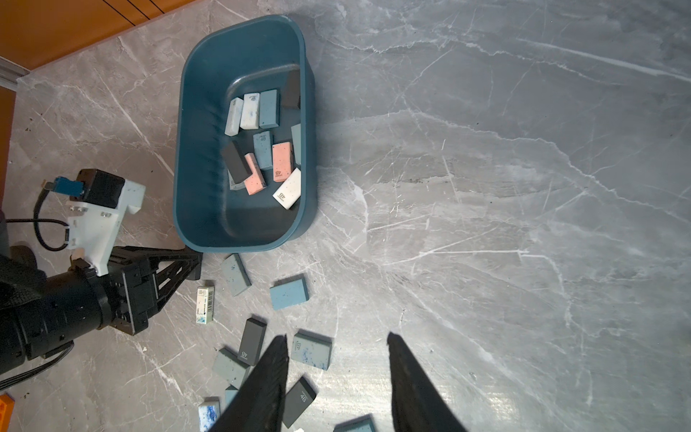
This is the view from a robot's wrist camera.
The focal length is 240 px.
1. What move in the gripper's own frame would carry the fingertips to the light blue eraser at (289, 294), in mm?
Left 59 millimeters; down 122 millimeters; forward 152 millimeters
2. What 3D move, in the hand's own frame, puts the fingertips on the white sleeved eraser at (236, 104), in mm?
Left 140 millimeters; up 62 millimeters; forward 288 millimeters
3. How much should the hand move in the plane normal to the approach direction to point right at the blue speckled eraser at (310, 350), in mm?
Left 32 millimeters; down 163 millimeters
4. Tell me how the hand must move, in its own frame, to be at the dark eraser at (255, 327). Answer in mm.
Left 101 millimeters; down 160 millimeters; forward 139 millimeters
